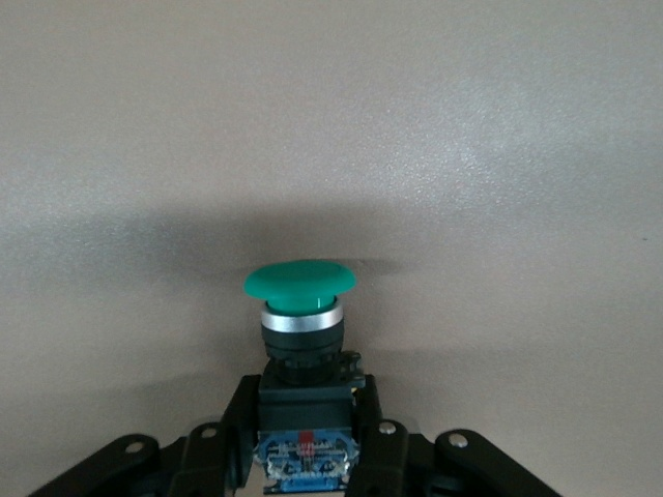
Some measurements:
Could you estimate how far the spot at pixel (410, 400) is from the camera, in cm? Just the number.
15.9
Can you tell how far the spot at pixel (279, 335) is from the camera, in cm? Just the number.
13.1
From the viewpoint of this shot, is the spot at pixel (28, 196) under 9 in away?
yes
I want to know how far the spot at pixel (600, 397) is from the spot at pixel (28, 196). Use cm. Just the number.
23.7
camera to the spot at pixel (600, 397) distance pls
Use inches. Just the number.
6.1
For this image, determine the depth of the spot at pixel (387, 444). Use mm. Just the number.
108
